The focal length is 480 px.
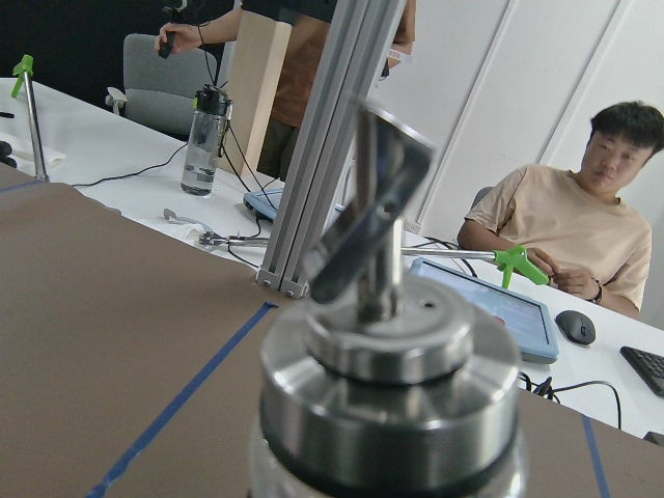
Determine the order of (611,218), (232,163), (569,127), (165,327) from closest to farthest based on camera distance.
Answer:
(165,327)
(232,163)
(611,218)
(569,127)

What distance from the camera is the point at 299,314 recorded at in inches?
6.80

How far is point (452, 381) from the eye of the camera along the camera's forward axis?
0.155 metres

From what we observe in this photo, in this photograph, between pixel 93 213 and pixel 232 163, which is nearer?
pixel 93 213

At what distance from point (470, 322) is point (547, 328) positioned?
33.93 inches

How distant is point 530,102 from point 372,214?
236.7 cm

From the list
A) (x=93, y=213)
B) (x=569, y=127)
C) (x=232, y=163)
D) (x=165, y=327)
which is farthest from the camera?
(x=569, y=127)

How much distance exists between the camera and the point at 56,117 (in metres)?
1.264

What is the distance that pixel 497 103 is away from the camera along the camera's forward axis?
2.270 metres

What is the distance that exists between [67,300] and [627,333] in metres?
1.139

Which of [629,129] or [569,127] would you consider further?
[569,127]

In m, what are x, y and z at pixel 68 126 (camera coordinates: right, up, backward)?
(-0.680, 0.313, -1.233)

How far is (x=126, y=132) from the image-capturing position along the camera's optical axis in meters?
1.326

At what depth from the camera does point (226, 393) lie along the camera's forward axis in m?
0.441

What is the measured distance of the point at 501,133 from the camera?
2.306m

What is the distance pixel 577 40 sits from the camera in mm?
2107

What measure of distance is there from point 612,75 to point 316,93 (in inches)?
83.33

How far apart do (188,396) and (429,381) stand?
0.327 metres

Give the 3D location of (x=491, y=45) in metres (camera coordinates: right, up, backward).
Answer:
(0.723, 0.926, -2.194)

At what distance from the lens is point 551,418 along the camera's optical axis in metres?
0.555

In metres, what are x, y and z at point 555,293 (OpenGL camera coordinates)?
(0.557, -0.114, -1.202)

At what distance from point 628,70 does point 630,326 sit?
1.471 meters
